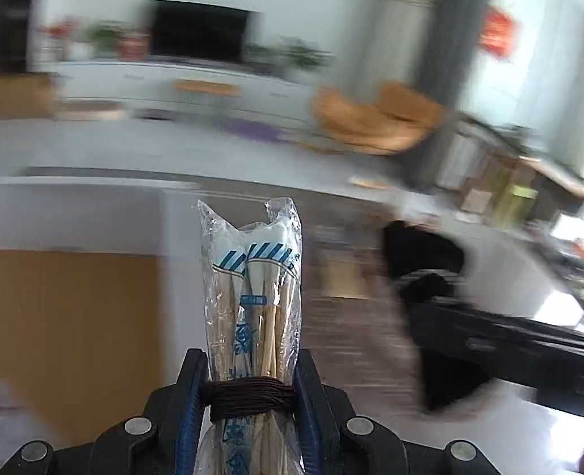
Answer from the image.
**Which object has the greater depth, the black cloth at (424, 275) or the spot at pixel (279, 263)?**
the black cloth at (424, 275)

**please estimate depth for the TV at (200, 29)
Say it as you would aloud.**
ninety-nine inches

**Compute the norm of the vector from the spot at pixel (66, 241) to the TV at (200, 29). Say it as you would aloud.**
one hundred eleven inches

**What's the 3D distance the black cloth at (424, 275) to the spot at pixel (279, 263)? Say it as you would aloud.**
three inches

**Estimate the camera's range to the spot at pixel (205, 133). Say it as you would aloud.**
ninety-five inches

